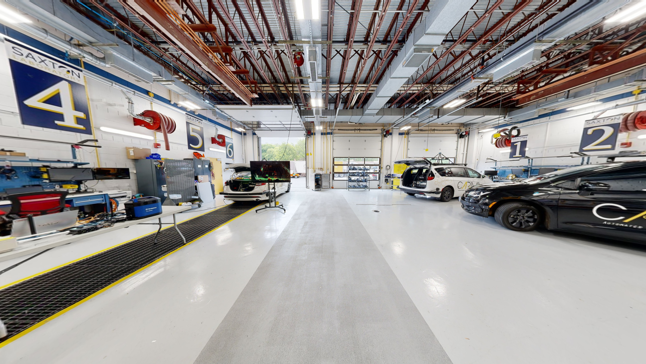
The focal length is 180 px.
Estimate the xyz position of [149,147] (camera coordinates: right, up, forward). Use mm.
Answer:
(-5809, 1157, 5871)

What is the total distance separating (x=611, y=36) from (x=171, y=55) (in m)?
11.8

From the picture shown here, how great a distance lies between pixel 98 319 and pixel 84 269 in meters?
1.40

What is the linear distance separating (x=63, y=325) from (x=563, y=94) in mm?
14492

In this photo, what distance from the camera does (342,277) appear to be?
2129mm

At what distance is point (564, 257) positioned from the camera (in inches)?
100

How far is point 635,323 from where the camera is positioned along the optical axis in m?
1.48

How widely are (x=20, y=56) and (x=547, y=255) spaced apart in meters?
9.92

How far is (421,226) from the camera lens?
3916 millimetres

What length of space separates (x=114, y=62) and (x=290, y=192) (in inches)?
267

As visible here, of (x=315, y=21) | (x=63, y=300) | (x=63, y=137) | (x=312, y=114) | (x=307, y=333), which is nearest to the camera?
(x=307, y=333)

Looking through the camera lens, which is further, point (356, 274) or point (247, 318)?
point (356, 274)

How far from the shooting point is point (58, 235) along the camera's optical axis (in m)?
1.71

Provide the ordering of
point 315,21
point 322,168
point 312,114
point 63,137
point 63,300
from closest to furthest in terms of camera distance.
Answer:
point 63,300
point 315,21
point 63,137
point 312,114
point 322,168

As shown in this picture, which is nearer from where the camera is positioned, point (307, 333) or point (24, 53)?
point (307, 333)

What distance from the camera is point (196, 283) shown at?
2020 millimetres

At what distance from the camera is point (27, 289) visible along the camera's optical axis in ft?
6.44

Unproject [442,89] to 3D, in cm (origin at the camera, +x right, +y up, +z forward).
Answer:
(487, 378, 716)

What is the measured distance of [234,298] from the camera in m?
1.80

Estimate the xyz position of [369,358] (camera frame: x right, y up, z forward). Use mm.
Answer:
(334, -1264, 1255)

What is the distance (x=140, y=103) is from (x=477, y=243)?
9.53 metres

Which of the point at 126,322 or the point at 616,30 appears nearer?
the point at 126,322

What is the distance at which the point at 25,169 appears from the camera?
3381 millimetres
